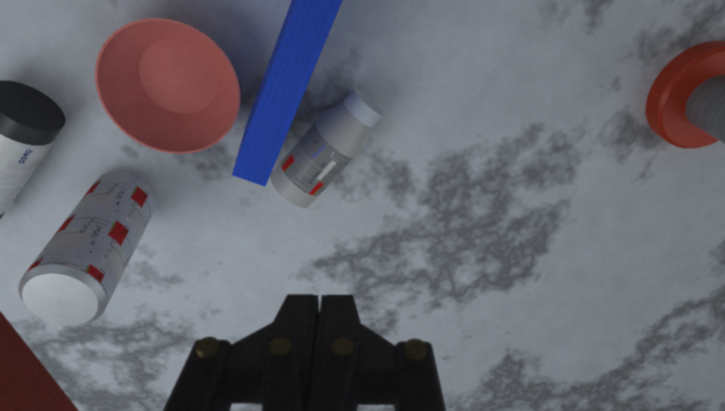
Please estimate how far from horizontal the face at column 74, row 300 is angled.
approx. 0°
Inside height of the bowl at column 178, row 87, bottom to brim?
approx. 0.031 m
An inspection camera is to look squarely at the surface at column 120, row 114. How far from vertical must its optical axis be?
approx. 65°
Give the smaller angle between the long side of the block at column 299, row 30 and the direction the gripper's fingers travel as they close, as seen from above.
approx. 65°
